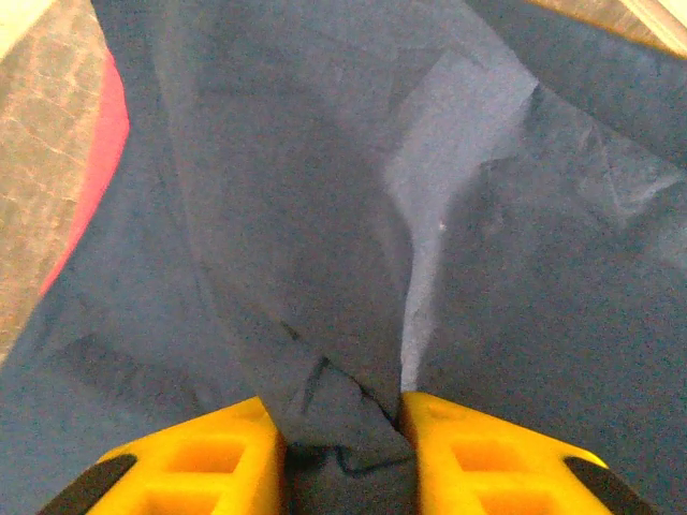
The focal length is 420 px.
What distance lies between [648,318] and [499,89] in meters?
0.063

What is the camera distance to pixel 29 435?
0.114 meters

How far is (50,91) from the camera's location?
0.204 metres

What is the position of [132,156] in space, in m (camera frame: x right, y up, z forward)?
(-0.062, 0.028, 0.120)

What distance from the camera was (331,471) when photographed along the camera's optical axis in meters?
0.065

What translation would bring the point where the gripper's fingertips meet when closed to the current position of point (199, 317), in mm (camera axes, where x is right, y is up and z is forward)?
(-40, 18, 18)

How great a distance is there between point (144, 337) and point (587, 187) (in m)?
0.118

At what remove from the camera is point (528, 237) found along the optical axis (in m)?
0.100

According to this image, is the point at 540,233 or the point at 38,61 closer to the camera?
the point at 540,233

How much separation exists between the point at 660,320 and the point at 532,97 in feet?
0.192

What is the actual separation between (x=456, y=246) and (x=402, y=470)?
56mm

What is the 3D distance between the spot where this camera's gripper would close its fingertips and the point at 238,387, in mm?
34

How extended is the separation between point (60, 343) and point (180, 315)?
39 millimetres

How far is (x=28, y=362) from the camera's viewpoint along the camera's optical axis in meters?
0.120

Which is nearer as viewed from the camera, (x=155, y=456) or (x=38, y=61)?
(x=155, y=456)

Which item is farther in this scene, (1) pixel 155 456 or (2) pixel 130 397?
(2) pixel 130 397

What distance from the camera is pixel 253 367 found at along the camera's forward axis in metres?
0.072

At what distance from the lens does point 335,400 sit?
0.068 metres

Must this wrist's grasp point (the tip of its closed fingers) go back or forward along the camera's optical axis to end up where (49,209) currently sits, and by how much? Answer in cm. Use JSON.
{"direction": "forward", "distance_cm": 11.0}

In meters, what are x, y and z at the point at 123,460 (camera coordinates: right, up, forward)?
(-0.034, -0.031, 0.063)

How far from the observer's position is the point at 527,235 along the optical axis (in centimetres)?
10.0

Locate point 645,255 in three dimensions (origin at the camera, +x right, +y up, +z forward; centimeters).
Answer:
(6.7, 0.0, 9.3)

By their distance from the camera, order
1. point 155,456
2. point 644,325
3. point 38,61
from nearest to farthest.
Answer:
point 155,456 → point 644,325 → point 38,61

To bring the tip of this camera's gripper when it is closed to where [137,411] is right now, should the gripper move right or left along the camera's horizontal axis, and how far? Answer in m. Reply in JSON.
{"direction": "left", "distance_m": 0.057}

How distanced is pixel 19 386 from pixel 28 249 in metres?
0.116

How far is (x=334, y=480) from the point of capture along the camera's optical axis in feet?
0.213

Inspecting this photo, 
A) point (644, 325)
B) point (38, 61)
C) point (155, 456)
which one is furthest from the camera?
point (38, 61)
